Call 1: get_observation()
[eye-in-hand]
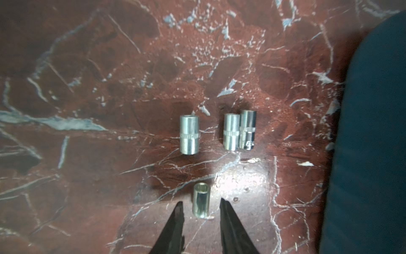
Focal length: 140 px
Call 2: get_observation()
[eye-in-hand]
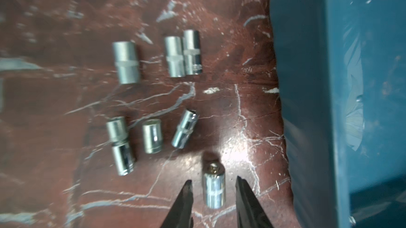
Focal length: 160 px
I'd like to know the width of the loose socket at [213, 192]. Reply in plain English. I'd put it at 1.7 cm.
